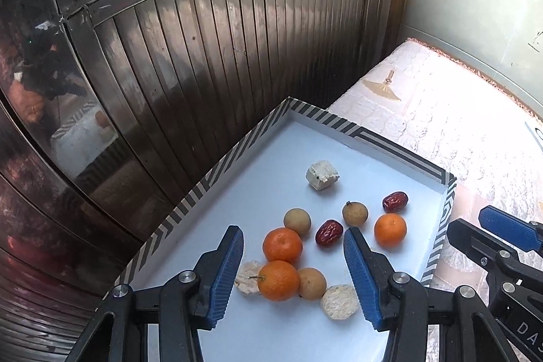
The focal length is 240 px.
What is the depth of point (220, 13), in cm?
21.8
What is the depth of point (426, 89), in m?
0.37
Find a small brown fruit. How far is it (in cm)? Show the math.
Location: (353, 212)
Edges: (342, 213), (368, 215)
Span in pixels = √((368 − 342)² + (215 − 213)²) = 26 px
Actual span ≈ 2.5 cm
Distance from the camera = focal length × actual span / span in pixels = 240 × 2.5 / 26 = 23.1 cm
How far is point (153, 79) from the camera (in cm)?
19.8
